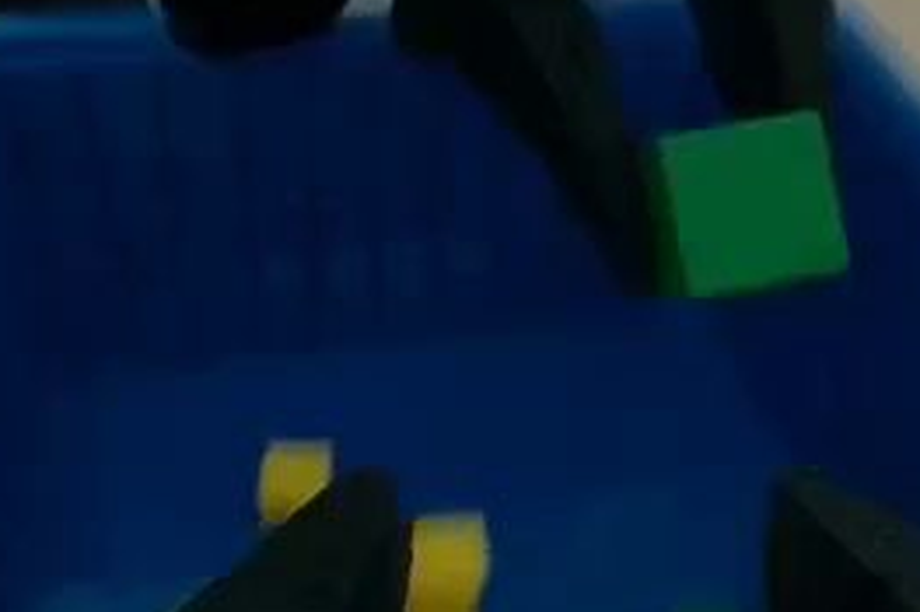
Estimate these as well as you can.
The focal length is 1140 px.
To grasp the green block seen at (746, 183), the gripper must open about three centimetres.
